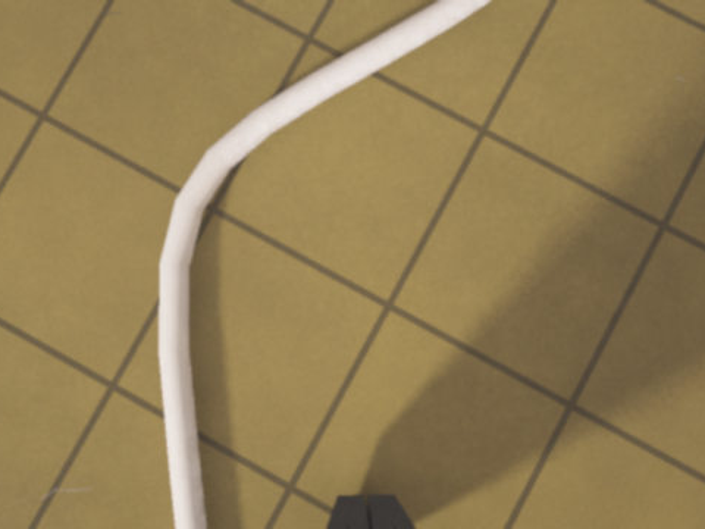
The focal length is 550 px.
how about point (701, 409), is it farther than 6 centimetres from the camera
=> yep
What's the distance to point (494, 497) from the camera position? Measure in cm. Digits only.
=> 10.9
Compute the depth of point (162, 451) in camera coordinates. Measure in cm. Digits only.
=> 10.6
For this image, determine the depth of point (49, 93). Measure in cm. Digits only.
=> 11.0
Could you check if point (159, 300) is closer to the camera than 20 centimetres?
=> yep
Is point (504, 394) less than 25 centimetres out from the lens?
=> yep
